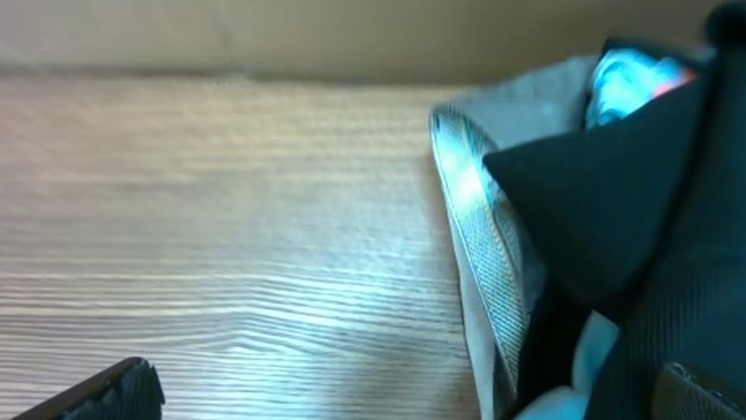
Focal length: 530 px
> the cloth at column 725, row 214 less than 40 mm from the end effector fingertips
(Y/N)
N
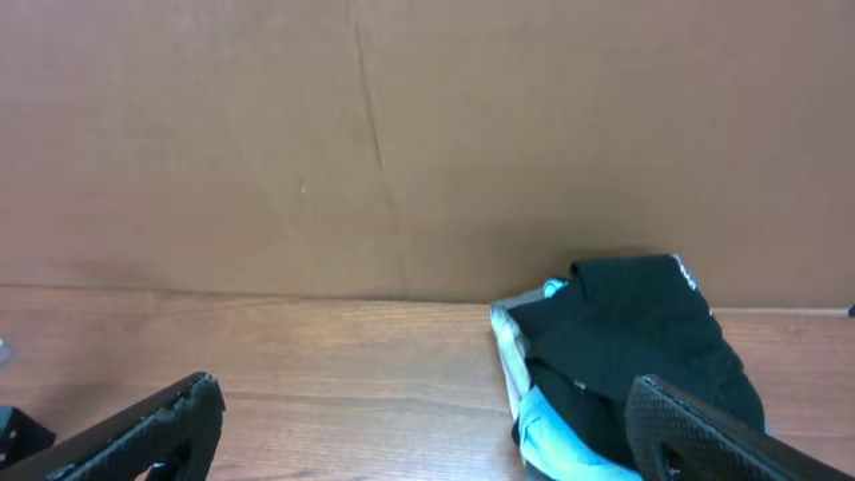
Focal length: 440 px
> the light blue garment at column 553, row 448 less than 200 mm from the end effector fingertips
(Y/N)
N
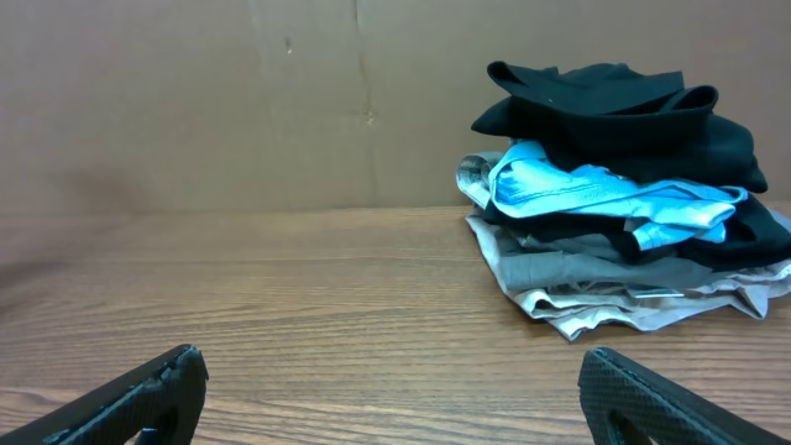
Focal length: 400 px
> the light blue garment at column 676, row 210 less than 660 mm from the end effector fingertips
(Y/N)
Y
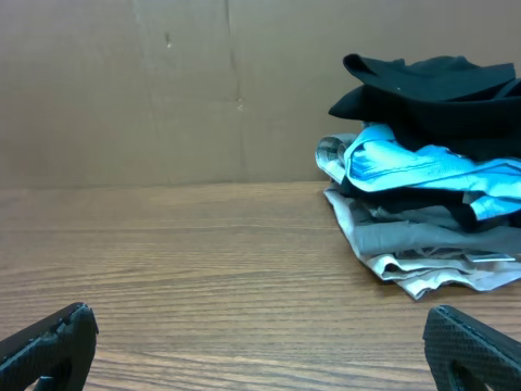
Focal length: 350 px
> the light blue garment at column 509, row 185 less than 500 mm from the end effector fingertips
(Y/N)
Y
